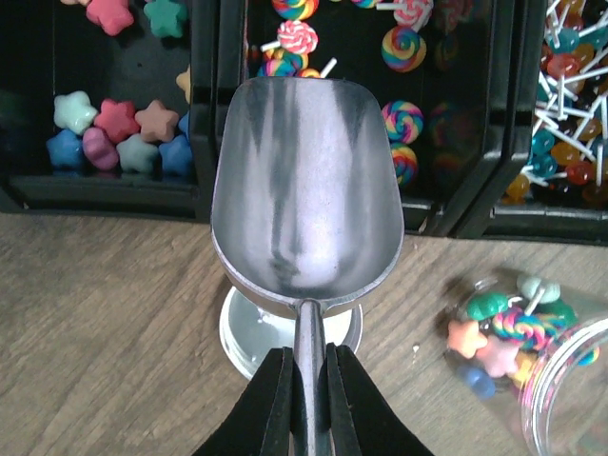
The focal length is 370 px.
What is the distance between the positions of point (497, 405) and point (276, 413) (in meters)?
0.198

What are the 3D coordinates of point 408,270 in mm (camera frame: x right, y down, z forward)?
(67, 28, 239)

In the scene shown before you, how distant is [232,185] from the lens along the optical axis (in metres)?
0.115

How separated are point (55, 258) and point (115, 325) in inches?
2.17

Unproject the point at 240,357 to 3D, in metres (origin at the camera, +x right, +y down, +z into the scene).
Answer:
(-0.040, 0.082, 0.236)

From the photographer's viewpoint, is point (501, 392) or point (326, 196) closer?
point (326, 196)

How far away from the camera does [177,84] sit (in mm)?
221

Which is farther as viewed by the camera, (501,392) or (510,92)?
(501,392)

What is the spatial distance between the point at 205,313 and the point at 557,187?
231mm

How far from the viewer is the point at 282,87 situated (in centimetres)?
12.8

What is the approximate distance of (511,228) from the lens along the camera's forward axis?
0.665 feet

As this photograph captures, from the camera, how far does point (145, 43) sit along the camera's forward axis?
21.9cm

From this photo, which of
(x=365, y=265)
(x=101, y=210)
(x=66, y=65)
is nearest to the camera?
(x=365, y=265)

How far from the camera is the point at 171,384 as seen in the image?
0.786 ft

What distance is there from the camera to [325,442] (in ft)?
0.237

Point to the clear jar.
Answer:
(575, 405)

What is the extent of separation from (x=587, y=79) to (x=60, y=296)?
0.347 metres

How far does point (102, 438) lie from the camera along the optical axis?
9.49 inches
